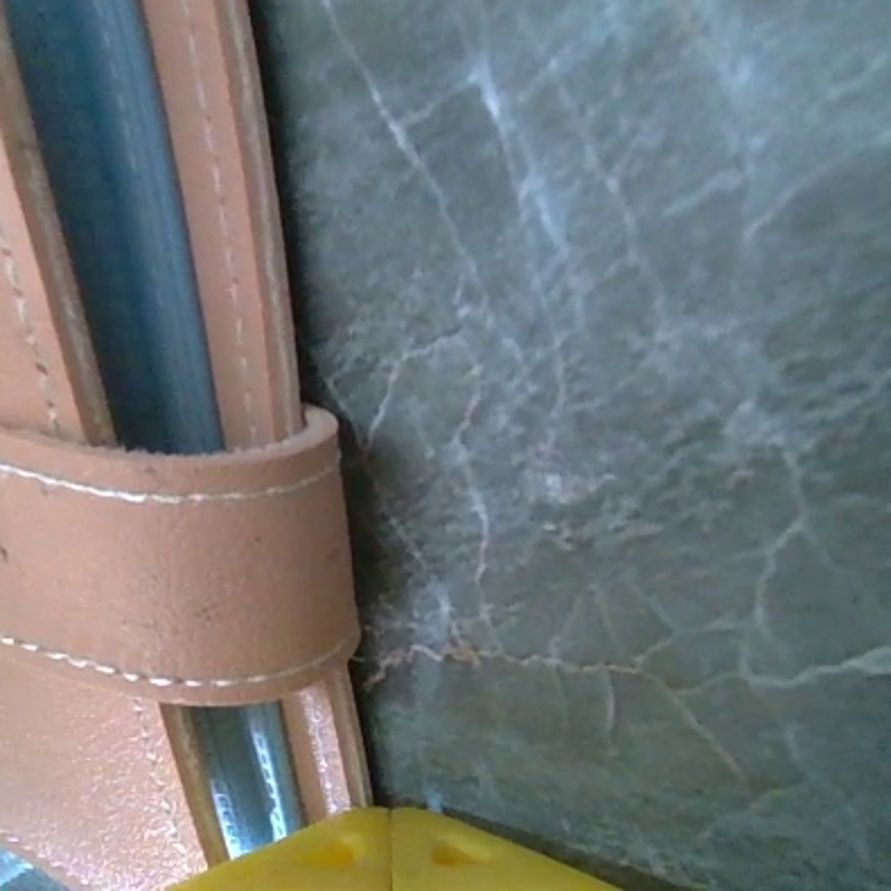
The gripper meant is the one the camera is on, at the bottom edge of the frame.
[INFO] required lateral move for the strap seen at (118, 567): left
